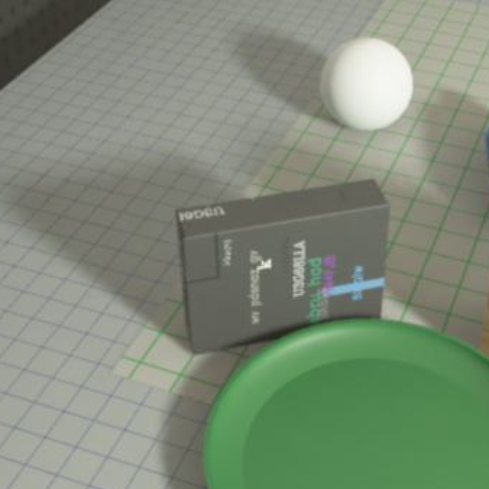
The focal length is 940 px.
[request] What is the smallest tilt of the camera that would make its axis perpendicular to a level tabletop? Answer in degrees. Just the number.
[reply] 50
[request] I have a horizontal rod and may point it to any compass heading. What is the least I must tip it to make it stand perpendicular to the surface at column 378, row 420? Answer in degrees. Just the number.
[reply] 90
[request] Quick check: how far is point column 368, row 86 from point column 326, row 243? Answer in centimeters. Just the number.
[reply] 19
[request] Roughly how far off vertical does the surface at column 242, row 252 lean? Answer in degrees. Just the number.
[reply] 0
